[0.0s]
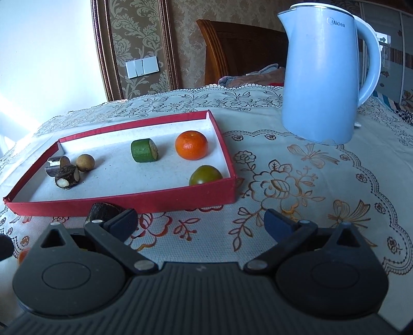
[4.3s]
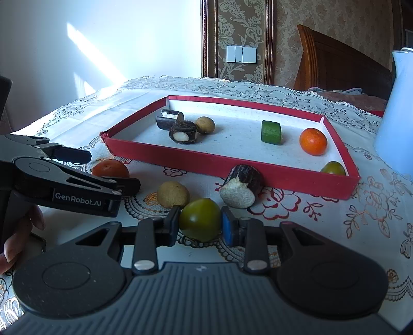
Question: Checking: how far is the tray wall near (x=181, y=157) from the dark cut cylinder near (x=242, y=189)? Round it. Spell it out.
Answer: eight centimetres

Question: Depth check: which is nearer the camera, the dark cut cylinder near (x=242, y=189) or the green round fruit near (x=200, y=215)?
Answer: the green round fruit

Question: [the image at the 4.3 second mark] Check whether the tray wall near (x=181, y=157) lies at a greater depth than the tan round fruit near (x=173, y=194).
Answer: yes

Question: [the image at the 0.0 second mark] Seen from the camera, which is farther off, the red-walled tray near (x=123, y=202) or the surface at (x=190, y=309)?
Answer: the red-walled tray near (x=123, y=202)

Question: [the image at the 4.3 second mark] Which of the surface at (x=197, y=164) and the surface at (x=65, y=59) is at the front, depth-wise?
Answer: the surface at (x=197, y=164)

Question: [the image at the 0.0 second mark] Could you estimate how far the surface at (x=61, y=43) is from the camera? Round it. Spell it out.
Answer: sixty centimetres

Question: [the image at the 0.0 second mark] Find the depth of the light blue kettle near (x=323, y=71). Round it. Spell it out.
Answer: twenty-two centimetres

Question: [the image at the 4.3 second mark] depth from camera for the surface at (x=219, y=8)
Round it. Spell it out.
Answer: seventy-one centimetres

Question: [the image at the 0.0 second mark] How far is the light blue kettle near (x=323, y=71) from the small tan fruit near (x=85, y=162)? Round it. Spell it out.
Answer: thirty-nine centimetres

